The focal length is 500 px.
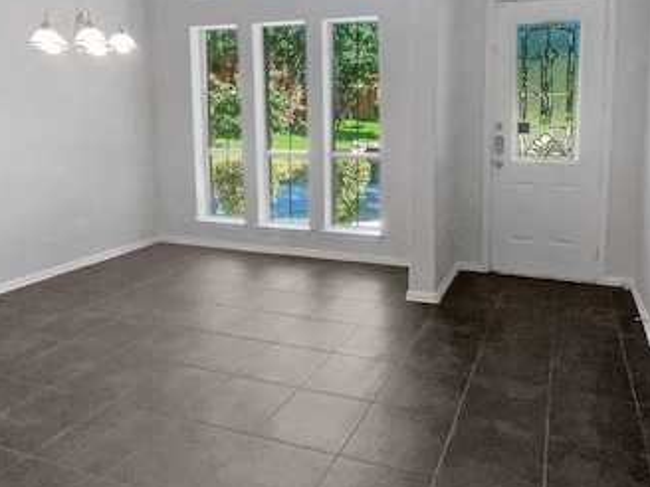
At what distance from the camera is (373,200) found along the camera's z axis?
4919 mm

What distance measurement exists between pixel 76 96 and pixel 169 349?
2.84 meters

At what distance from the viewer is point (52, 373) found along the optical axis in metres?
3.19

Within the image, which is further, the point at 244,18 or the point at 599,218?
the point at 244,18

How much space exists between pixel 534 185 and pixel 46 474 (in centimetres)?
368

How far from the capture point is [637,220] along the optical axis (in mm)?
3765

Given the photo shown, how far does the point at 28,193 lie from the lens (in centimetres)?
463

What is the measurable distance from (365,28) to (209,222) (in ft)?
8.87

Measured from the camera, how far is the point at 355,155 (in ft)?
16.0

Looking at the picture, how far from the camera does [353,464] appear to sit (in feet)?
7.38

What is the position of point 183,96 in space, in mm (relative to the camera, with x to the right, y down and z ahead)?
(-1503, -1664, 5484)

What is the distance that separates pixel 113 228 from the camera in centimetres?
549

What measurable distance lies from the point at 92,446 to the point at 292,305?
1.67 metres

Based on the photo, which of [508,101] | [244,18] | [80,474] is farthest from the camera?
[244,18]

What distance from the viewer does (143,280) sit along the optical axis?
471 cm

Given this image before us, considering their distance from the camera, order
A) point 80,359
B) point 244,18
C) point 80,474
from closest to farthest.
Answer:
point 80,474 < point 80,359 < point 244,18

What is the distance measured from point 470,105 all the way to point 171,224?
363cm

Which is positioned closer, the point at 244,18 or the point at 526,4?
the point at 526,4

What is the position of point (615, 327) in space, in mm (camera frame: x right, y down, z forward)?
(1996, 554, 3275)

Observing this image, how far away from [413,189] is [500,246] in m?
1.21

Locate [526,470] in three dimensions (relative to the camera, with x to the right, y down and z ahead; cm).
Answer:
(85, 91, 212)

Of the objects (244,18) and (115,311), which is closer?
(115,311)

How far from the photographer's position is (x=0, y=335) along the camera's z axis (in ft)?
12.2
